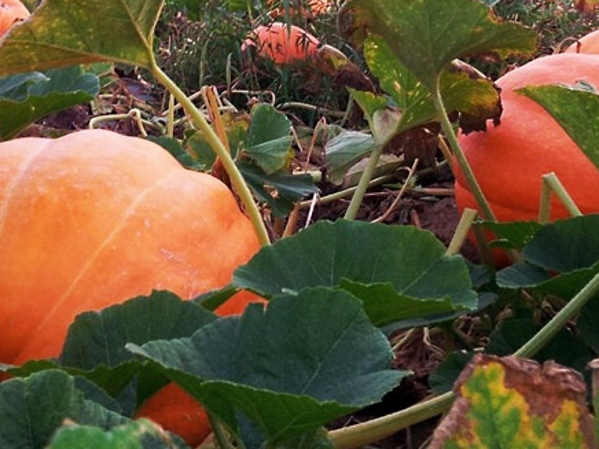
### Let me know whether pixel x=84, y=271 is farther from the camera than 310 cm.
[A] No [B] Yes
[A] No

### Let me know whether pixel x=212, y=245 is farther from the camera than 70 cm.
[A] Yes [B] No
[A] Yes

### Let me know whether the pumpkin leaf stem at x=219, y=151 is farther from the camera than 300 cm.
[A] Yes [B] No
[B] No

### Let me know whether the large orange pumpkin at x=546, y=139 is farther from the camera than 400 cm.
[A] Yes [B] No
[B] No

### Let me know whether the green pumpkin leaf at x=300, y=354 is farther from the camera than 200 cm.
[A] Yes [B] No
[B] No

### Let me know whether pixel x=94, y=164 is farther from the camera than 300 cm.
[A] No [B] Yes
[A] No

